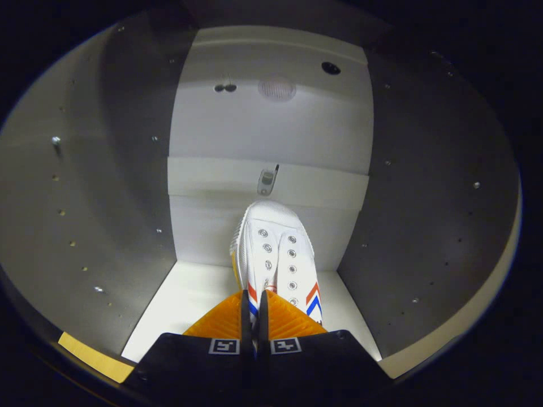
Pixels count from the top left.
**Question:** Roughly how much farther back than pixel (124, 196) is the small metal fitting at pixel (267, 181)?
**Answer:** 12 cm

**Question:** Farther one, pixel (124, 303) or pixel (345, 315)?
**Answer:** pixel (345, 315)

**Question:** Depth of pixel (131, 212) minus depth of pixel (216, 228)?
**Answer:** -13 cm

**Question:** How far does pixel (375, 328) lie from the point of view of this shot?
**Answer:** 18 cm

